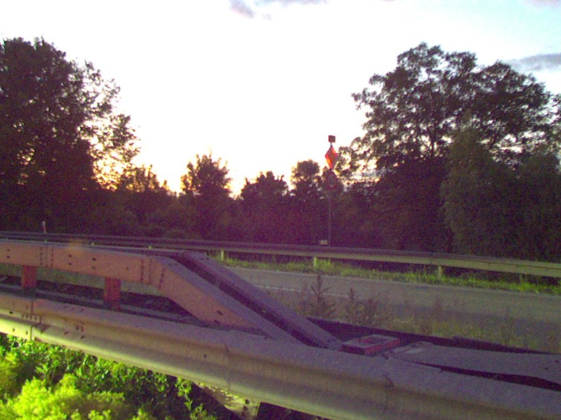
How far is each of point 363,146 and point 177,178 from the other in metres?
13.5

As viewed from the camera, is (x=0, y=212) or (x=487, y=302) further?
(x=0, y=212)

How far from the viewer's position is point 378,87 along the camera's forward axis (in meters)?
35.3

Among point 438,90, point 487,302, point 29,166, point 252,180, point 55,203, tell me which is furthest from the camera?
point 252,180

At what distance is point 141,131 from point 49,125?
21.7 feet

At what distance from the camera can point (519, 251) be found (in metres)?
17.9

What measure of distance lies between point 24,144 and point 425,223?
2214 centimetres

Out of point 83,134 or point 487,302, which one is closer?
point 487,302

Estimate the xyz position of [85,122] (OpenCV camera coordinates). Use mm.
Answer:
(-10481, -4600, 32404)

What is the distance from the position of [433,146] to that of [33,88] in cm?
2295

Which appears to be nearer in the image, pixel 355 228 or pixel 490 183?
pixel 490 183

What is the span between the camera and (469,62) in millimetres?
33266

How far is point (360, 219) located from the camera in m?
37.0

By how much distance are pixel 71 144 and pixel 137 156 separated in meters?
3.86

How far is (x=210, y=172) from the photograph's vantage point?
40.1 m

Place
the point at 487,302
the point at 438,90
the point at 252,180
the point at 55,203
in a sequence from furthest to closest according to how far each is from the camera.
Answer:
1. the point at 252,180
2. the point at 55,203
3. the point at 438,90
4. the point at 487,302

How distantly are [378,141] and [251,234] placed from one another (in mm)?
9337

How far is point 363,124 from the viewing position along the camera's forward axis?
1395 inches

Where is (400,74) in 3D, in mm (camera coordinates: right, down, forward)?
(6405, -7068, 32833)

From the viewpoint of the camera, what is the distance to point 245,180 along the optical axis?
78.0 meters

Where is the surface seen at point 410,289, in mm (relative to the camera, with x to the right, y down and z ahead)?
(2948, 1765, 14078)

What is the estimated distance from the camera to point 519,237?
18.3m

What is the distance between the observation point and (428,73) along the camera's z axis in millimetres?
33923
